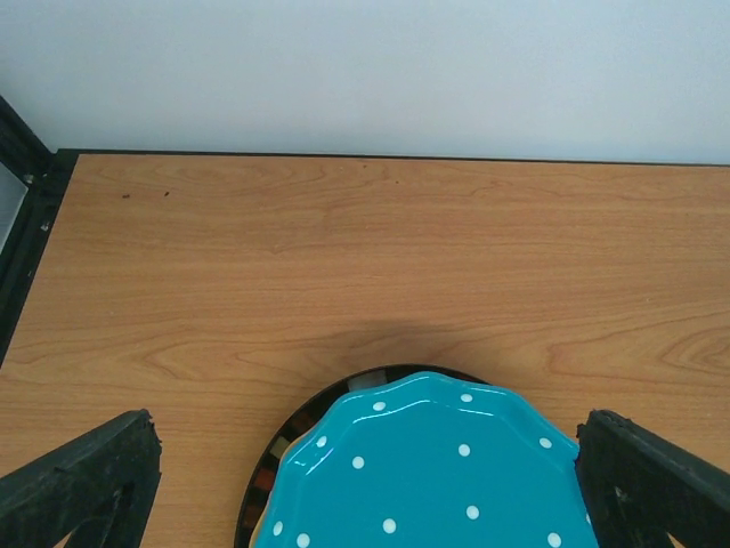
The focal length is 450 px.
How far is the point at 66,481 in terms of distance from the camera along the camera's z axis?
0.219 ft

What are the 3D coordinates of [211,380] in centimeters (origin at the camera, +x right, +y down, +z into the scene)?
(-11.2, 7.9, 33.2)

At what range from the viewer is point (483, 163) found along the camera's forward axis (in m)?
0.43

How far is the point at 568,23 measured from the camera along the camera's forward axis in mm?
322

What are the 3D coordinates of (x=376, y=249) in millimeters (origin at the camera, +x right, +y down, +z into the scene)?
(14, -22, 388)

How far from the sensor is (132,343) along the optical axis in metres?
0.34

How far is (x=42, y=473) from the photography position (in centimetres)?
6.5

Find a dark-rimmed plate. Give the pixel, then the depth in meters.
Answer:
(260, 485), 0.276 meters

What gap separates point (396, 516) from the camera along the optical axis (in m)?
0.25

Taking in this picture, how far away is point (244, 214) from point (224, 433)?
187mm

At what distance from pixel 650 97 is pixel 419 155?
0.679 feet

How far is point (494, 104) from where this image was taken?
392 mm

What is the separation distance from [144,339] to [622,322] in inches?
15.09

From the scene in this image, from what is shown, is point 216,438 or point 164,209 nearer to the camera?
point 216,438

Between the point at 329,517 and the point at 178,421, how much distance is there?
136 millimetres

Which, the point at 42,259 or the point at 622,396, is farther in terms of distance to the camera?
the point at 42,259

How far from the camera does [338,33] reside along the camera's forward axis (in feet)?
1.09

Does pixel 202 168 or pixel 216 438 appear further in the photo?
pixel 202 168
